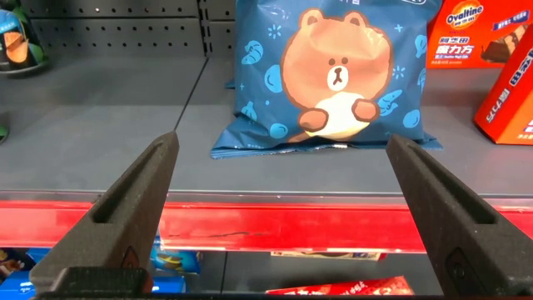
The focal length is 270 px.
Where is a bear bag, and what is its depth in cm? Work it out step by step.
Position in the image: (334, 75)
Edge pixels: (235, 79), (425, 79)
Size in the image = 425 - 235 = 190 px
Real size ≈ 16.0 cm
Distance = focal length · real size / size in the image = 270 · 16.0 / 190 = 22.7 cm
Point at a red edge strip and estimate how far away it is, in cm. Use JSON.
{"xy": [291, 221], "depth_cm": 21.5}
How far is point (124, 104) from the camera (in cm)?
33.1
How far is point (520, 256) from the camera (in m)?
0.066
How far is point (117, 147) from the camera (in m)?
0.267
